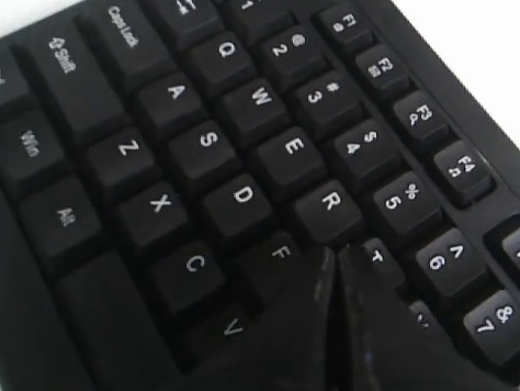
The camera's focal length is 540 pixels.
The gripper's remaining advance to be level with the keyboard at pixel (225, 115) is 1.8 inches.
The lateral correction needed for the keyboard is to the left.
